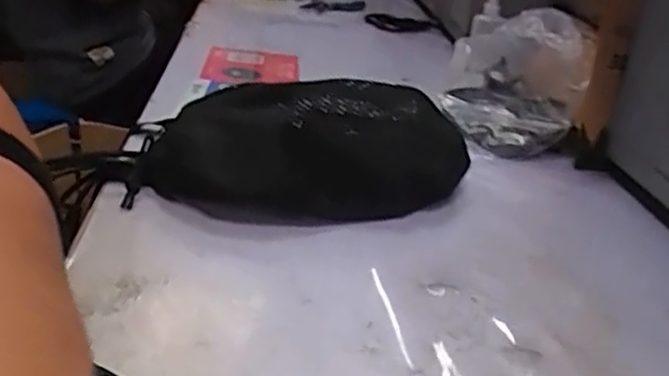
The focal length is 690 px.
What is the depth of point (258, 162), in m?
0.51
